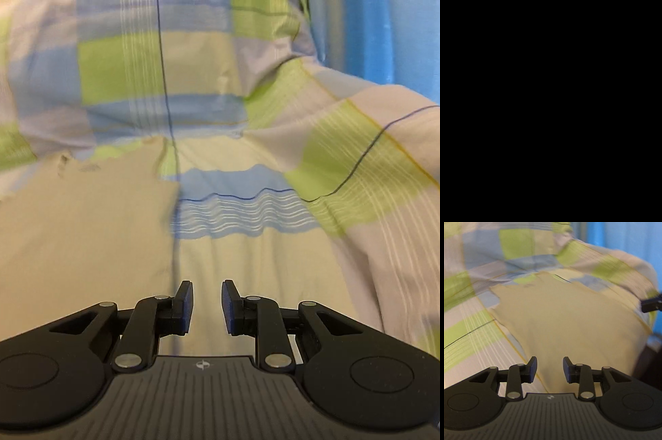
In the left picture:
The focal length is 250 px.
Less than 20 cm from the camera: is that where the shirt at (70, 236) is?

No.

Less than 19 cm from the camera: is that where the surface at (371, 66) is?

No.

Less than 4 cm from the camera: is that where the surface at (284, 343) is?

No.

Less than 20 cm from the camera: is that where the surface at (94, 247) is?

No.

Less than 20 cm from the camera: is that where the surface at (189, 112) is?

No.

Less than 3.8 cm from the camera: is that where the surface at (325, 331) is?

No.

